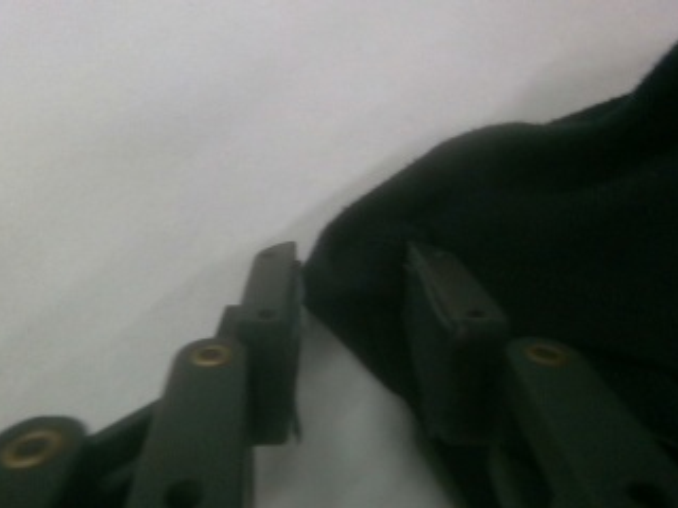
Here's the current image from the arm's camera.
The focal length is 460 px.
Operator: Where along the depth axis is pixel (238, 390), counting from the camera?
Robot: The distance between the lens and pixel (238, 390) is 6.2 centimeters.
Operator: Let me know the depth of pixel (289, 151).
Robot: Pixel (289, 151) has a depth from the camera of 13.5 centimeters.
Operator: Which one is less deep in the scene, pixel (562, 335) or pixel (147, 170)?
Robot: Comparing pixel (562, 335) and pixel (147, 170), the smaller distance from the camera belongs to pixel (562, 335).
